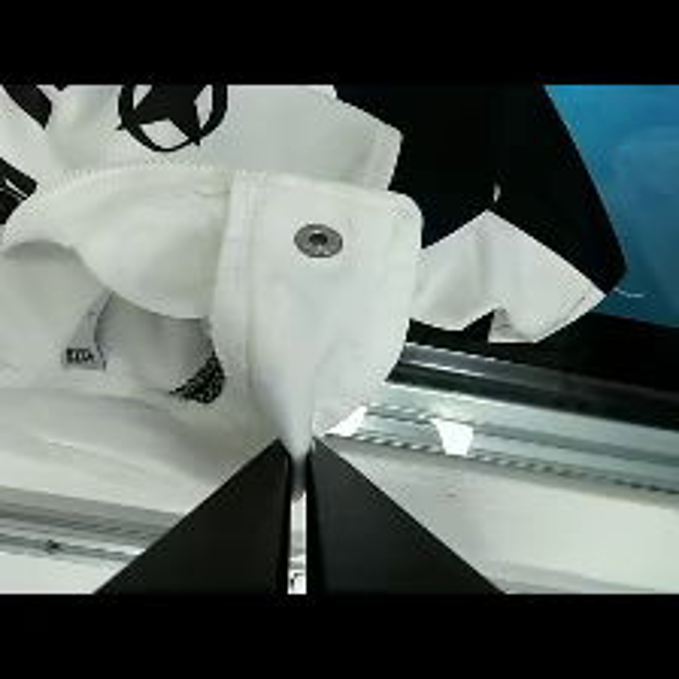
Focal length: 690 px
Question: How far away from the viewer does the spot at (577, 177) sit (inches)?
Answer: 12.9 inches

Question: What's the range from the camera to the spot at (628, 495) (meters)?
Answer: 0.424 meters

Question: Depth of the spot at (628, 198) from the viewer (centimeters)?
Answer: 34.1 centimeters

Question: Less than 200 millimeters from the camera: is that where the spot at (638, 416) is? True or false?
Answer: false

